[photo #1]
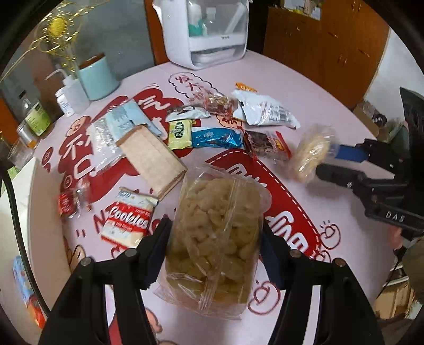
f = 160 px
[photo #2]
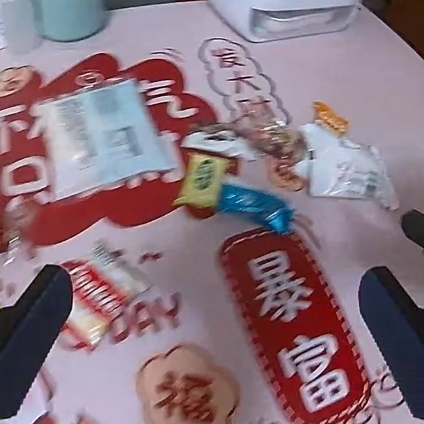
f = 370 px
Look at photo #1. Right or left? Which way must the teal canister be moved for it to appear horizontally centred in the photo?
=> right
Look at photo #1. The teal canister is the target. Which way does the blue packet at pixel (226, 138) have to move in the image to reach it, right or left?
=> left
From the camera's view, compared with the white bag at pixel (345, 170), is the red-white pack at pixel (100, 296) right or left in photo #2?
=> left
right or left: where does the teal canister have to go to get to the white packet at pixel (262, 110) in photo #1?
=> right
